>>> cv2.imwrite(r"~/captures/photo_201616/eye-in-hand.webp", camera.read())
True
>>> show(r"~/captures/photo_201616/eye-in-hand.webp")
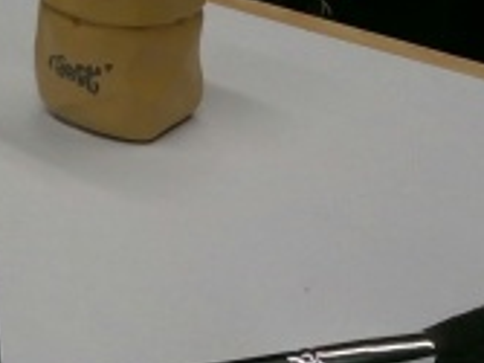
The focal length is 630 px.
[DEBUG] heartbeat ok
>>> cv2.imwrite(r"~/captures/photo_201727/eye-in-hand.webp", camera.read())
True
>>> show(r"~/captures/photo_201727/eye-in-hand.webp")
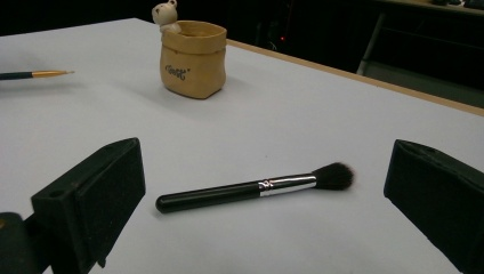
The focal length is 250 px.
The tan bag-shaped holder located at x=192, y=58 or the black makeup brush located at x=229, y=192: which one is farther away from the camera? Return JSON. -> {"estimate": "tan bag-shaped holder"}
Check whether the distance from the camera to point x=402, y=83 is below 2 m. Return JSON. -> {"estimate": true}
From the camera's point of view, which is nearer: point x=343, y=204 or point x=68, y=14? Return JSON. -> {"estimate": "point x=343, y=204"}
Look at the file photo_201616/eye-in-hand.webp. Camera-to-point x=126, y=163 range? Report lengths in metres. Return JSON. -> {"estimate_m": 0.297}
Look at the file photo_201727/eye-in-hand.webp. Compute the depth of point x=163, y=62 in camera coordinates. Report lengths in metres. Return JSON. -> {"estimate_m": 0.304}
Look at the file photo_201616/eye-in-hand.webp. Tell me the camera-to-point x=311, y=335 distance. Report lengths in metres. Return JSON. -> {"estimate_m": 0.208}
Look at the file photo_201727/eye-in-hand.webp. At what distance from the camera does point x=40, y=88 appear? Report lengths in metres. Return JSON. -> {"estimate_m": 0.307}
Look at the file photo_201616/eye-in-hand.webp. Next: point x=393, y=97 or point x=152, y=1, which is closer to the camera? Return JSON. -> {"estimate": "point x=152, y=1"}
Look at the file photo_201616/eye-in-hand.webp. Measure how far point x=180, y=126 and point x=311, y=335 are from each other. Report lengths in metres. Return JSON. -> {"estimate_m": 0.159}
